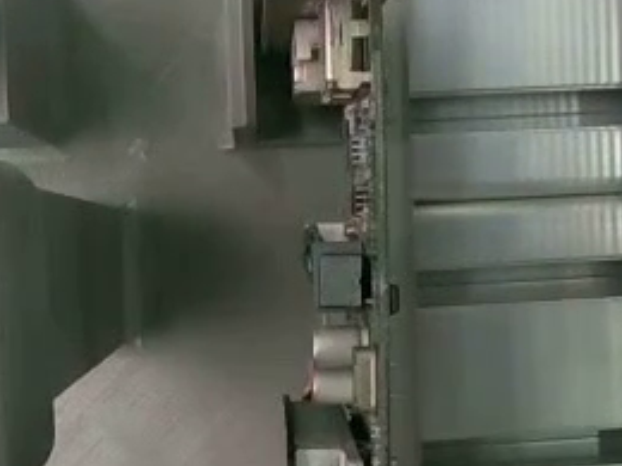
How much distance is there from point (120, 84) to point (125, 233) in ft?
0.109

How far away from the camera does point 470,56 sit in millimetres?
220

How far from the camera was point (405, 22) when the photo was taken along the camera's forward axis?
219 millimetres

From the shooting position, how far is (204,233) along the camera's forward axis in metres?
0.212

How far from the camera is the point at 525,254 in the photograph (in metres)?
0.221

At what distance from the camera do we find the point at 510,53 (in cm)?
22.0

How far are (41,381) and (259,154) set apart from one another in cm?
13.6

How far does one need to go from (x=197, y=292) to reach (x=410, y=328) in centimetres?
5.0

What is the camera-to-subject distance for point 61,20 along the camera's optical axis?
0.206 meters

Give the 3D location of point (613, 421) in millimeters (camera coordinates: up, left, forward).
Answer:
(-45, -71, 221)

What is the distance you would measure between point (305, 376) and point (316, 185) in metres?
0.043

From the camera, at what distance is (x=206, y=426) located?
0.697ft

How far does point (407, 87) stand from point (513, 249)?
0.045 meters

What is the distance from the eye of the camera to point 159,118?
212 mm

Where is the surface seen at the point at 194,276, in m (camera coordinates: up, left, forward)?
(-0.010, 0.026, 0.212)

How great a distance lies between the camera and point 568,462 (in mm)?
221

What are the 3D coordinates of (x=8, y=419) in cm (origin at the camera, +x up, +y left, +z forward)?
(-1.5, 2.4, 7.3)
